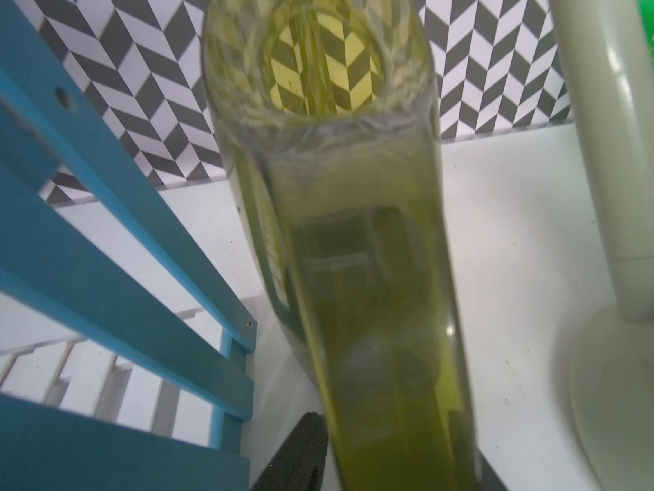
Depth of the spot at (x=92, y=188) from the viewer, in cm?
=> 9.0 centimetres
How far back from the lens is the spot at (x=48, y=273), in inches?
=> 2.7 inches
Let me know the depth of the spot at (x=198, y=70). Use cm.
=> 26.6 centimetres
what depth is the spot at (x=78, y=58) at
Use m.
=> 0.257 metres
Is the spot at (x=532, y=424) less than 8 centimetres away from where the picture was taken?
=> no
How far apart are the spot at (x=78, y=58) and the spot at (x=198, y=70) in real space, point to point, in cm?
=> 9.0 centimetres
